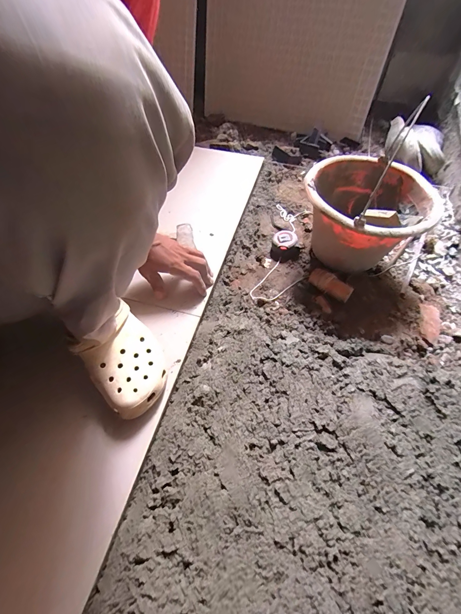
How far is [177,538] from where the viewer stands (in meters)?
0.35

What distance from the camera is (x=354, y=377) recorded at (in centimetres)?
46.5

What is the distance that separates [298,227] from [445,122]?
61.3 centimetres

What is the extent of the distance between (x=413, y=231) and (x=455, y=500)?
393 millimetres

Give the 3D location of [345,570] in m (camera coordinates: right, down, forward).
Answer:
(0.134, 0.306, 0.331)

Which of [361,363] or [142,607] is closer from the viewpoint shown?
[142,607]

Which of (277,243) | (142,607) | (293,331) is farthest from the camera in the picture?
(277,243)

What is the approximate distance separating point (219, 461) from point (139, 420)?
129 millimetres

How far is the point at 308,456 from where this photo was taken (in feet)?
1.32

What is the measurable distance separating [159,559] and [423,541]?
0.32 meters

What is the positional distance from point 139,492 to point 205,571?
12.2cm

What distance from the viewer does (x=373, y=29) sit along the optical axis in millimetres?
815

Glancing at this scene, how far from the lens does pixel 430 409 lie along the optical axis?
17.04 inches

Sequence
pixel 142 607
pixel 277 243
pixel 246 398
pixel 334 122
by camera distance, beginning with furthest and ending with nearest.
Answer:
pixel 334 122
pixel 277 243
pixel 246 398
pixel 142 607

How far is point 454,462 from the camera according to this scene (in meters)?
0.39

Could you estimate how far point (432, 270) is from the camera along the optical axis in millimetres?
649

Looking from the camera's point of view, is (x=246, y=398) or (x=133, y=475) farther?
(x=246, y=398)

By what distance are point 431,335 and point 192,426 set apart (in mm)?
472

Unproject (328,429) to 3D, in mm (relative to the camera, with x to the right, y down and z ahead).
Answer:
(145, 182, 421)

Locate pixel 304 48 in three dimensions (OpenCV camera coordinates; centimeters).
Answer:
(25.0, -87.4, 96.2)

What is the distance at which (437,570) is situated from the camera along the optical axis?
330 mm

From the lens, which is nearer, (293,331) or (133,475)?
(133,475)

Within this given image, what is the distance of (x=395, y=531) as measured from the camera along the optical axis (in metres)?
0.35
